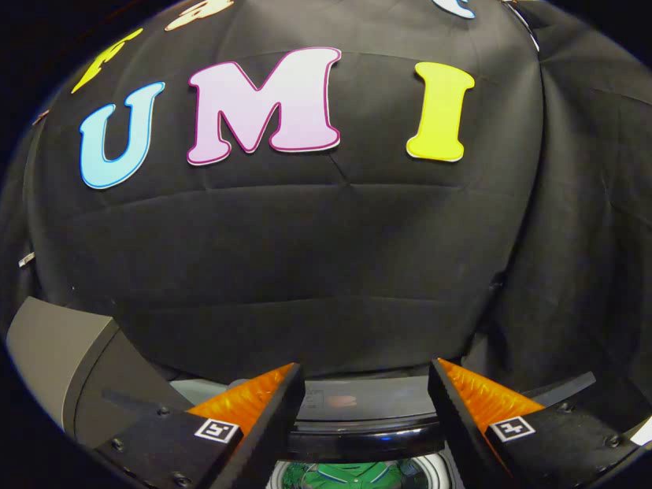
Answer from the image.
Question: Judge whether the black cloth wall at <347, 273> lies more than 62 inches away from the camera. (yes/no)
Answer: no

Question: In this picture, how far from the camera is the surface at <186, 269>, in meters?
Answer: 0.650 meters

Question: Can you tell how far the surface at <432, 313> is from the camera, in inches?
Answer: 30.7 inches

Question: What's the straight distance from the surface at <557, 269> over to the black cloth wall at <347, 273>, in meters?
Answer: 0.627 meters

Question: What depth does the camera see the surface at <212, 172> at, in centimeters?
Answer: 53.6 centimeters

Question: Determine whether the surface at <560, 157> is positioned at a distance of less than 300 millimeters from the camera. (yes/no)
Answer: no

